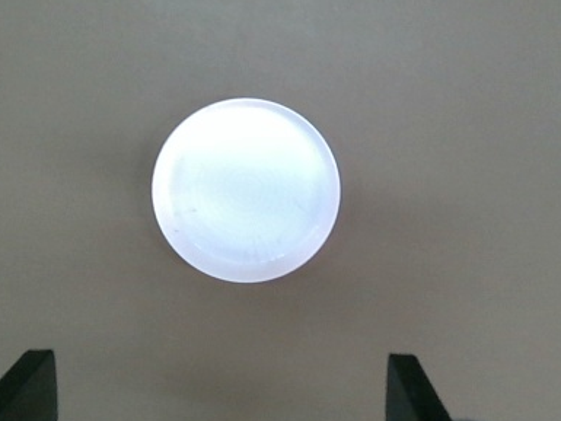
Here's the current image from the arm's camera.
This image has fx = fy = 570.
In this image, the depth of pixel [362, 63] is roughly 0.547 meters.
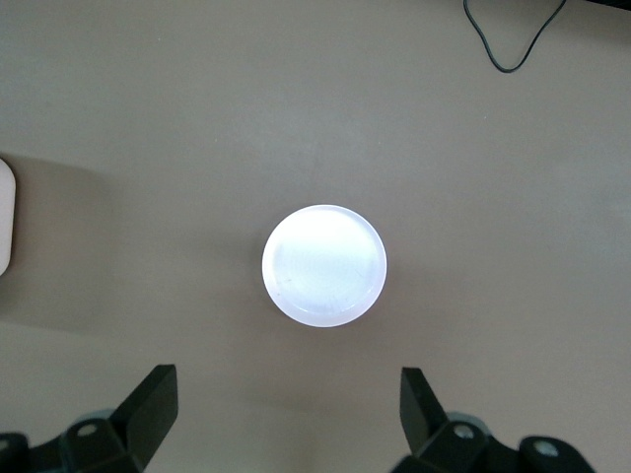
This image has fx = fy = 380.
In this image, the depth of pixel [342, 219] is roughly 0.567 meters.
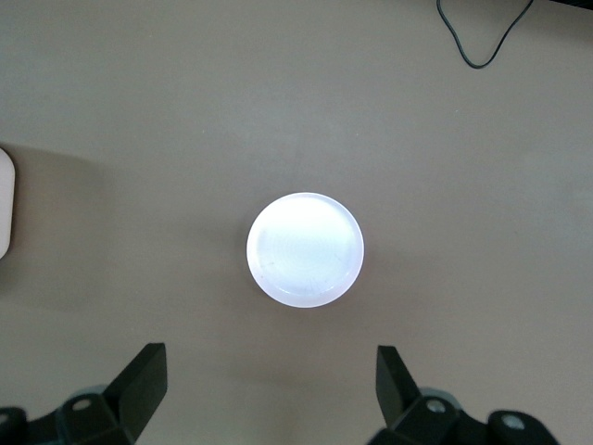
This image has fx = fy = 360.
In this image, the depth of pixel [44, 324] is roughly 0.599 meters.
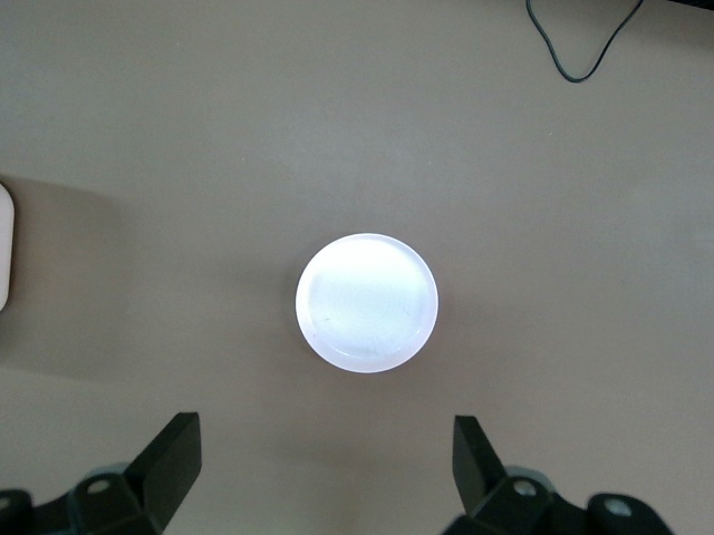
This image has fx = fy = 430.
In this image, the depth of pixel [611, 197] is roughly 0.563 meters.
